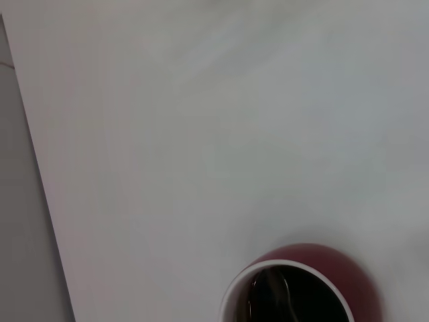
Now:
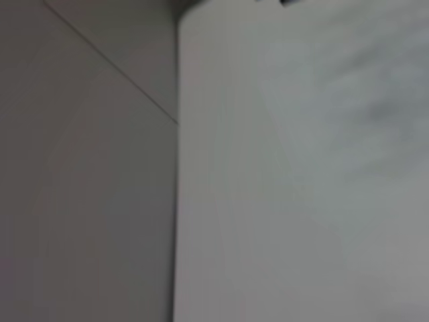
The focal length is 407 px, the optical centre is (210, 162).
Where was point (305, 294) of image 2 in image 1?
[195, 216]
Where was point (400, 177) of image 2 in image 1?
[257, 64]
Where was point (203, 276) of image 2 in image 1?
[91, 229]
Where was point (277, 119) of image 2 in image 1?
[120, 29]
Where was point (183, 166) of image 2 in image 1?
[33, 113]
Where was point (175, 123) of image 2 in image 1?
[10, 64]
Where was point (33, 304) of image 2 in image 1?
out of view
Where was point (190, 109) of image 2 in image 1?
[21, 43]
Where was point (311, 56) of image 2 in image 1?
out of view
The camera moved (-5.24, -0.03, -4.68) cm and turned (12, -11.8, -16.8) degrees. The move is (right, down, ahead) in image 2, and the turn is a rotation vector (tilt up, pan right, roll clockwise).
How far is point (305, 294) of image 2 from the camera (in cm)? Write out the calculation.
In image 1: (195, 216)
Lens distortion: small
Without the rotation = (195, 216) rotated by (-12, 11.8, 16.8) degrees = (251, 312)
Disparity in x = 251 − 305 = -54 px
Pixels from centre = 251 − 210 = 41 px
Depth = (focal length × move right − pixels from centre × move ahead) ÷ disparity = (407 × (-5.24) − 41 × (-4.68)) ÷ (-54) = (-2132.68 − (-191.88)) ÷ (-54) = -1940.8 ÷ (-54) = 35.9 cm
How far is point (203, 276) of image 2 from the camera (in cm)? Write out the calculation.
In image 1: (91, 229)
Lens distortion: small
Without the rotation = (91, 229) rotated by (-12, 11.8, 16.8) degrees = (147, 289)
Disparity in x = 147 − 203 = -56 px
Pixels from centre = 147 − 210 = -63 px
Depth = (focal length × move right − pixels from centre × move ahead) ÷ disparity = (407 × (-5.24) − (-63) × (-4.68)) ÷ (-56) = (-2132.68 − 294.84) ÷ (-56) = -2427.52 ÷ (-56) = 43.3 cm
